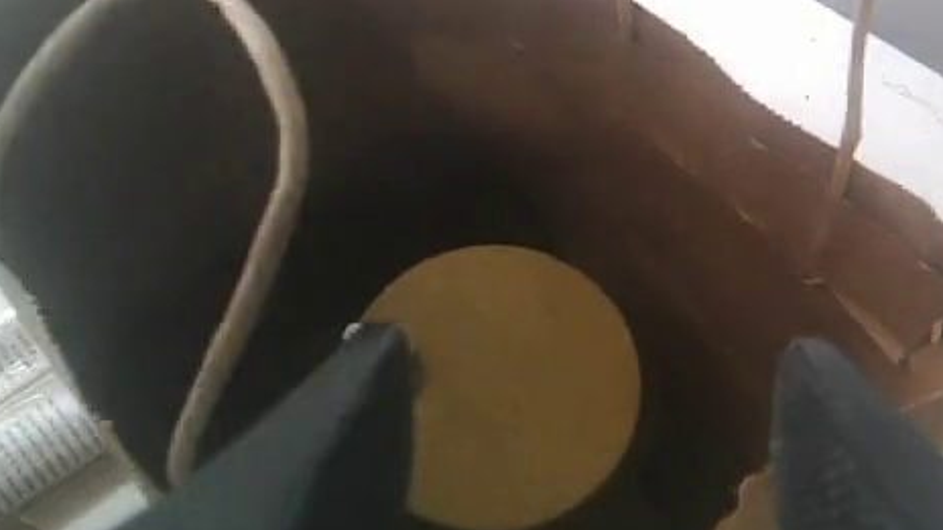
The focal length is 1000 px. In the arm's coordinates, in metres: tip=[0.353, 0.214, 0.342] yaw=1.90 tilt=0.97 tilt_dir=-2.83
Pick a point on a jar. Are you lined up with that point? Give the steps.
Jar: at (507, 388)
Spot straight below the gripper: below the picture
Offset right in the picture ≈ -0.019 m
Offset up in the picture ≈ 0.074 m
Picture right, in the arm's axes = (cos(yaw), sin(yaw)) = (cos(1.90), sin(1.90)) = (-0.323, 0.946)
Picture up, in the arm's axes = (-sin(yaw), cos(yaw)) = (-0.946, -0.323)
Move = offset right * picture right + offset up * picture up = -0.019 * (-0.323, 0.946) + 0.074 * (-0.946, -0.323) = (-0.064, -0.042) m
Goal = tip + move = (0.353, 0.214) + (-0.064, -0.042) = (0.289, 0.172) m
Distance to move = sqrt((-0.064)^2 + (-0.042)^2) = 0.077 m
Lined up (within 0.02 m)? 0.077 >= 0.02, so no
